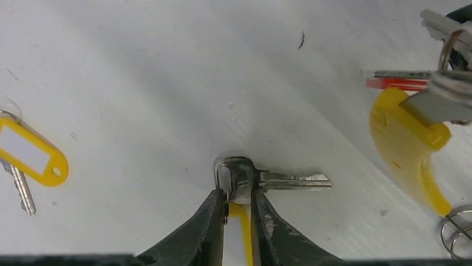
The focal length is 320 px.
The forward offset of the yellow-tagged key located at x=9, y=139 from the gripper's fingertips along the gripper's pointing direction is 3 centimeters.
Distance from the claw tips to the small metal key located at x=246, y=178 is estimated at 1 centimeter.
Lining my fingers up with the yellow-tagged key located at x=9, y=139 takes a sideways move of 12 centimeters to the left.
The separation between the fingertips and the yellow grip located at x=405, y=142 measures 9 centimeters.
